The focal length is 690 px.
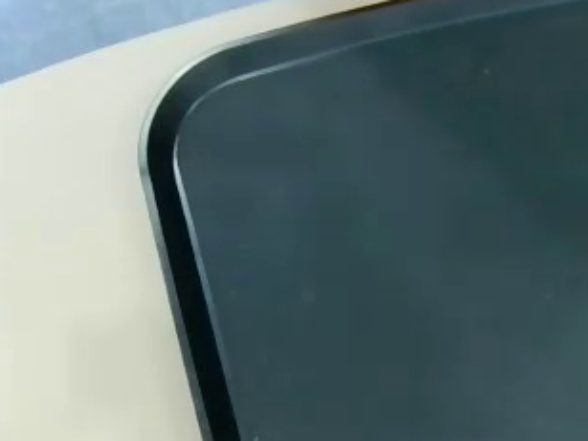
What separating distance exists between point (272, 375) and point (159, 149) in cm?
12.0

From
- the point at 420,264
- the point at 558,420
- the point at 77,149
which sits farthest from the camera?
the point at 77,149

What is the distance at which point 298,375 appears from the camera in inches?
11.43

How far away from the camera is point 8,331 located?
0.309m

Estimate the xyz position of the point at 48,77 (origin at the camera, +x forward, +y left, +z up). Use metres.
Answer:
(0.362, 0.134, 0.081)

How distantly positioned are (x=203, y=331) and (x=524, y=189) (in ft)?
0.533

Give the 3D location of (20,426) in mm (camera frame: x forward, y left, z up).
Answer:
(292, 126, -94)

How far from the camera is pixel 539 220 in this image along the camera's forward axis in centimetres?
31.1

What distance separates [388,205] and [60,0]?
1.377 metres

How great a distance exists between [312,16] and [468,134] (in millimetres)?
105

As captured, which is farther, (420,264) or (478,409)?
(420,264)

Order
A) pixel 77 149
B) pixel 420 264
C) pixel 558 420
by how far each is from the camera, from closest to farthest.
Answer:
pixel 558 420 → pixel 420 264 → pixel 77 149

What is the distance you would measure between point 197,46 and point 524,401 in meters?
0.241

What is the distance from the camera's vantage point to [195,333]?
29.0 cm

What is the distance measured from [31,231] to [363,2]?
0.692 ft

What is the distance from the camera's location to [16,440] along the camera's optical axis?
28.9cm

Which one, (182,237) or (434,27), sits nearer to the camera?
(182,237)

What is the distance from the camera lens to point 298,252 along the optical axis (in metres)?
0.311

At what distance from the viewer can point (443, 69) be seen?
343 mm

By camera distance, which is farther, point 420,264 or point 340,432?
point 420,264

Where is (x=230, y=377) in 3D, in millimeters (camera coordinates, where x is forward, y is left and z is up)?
(292, 27, -67)

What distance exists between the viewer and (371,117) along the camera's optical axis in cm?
33.4

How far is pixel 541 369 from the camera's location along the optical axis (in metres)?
0.285
